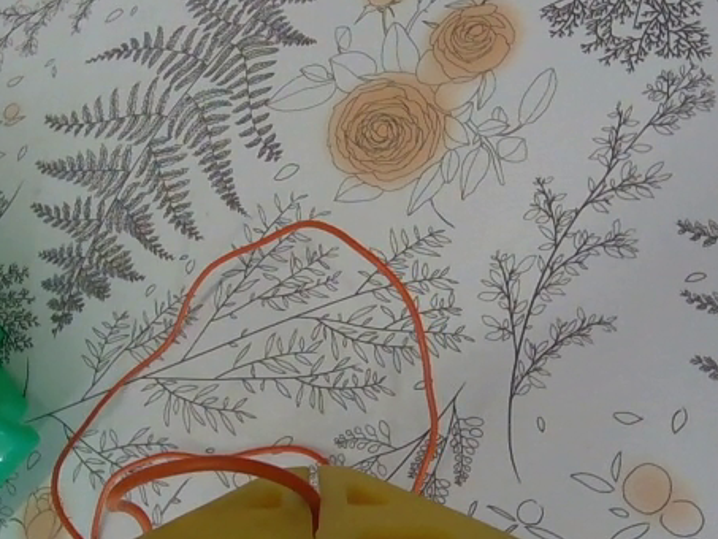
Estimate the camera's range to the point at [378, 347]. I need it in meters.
0.19 m.
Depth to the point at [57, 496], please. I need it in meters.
0.20 m.
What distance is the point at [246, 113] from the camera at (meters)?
0.22 m.
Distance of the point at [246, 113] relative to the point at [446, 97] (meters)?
0.07 m.
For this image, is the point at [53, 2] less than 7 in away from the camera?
No.
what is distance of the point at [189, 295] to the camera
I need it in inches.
8 in.
